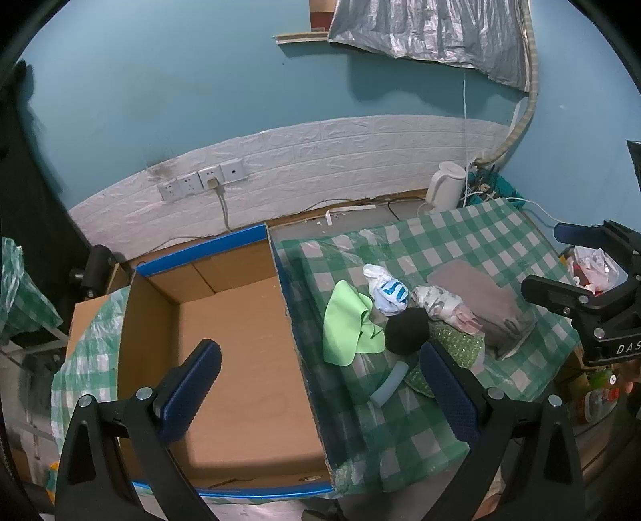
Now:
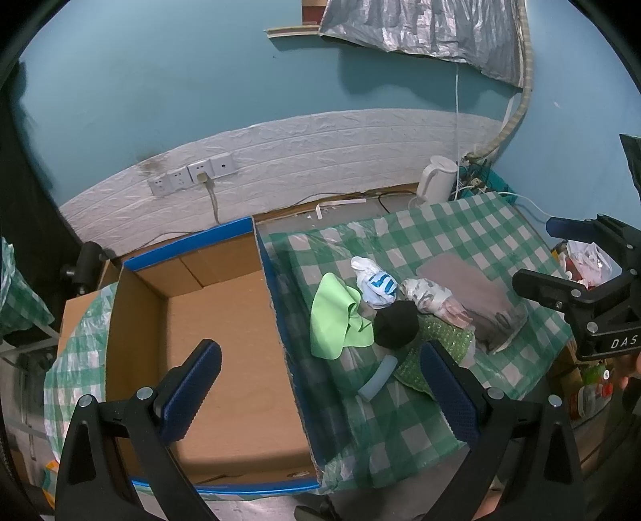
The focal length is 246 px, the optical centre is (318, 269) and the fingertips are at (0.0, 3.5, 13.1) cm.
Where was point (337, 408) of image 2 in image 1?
[349, 414]
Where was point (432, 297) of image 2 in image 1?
[442, 304]
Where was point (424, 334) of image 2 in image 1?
[434, 340]
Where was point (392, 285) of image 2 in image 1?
[404, 292]
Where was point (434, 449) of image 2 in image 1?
[443, 454]
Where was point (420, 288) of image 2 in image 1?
[431, 295]
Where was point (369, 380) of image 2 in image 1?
[381, 386]
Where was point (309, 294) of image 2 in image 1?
[322, 301]
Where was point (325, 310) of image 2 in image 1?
[338, 317]
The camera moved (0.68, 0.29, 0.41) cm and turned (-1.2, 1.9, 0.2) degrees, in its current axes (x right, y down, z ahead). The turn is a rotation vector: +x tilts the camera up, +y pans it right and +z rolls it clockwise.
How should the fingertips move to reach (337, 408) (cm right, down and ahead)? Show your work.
In image 1: (349, 414)
Lens distortion: too large to triangulate
Estimated depth ≈ 25.8 cm
Right of the camera ≈ 2.2 cm
Down from the camera ≈ 16.4 cm
From the fingertips = (right, down, depth) − fingertips = (2.2, 16.4, 25.8) − (0.0, 3.5, 13.1) = (2.2, 12.9, 12.7) cm
If I closed now, would that point be between the fingertips? no
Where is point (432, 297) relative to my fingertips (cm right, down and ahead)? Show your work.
In image 1: (442, 304)
Lens distortion: too large to triangulate
Estimated depth ≈ 31.1 cm
Right of the camera ≈ 15.5 cm
Down from the camera ≈ 3.9 cm
From the fingertips = (right, down, depth) − fingertips = (15.5, 3.9, 31.1) − (0.0, 3.5, 13.1) = (15.5, 0.4, 18.0) cm
If I closed now, would that point be between the fingertips? no
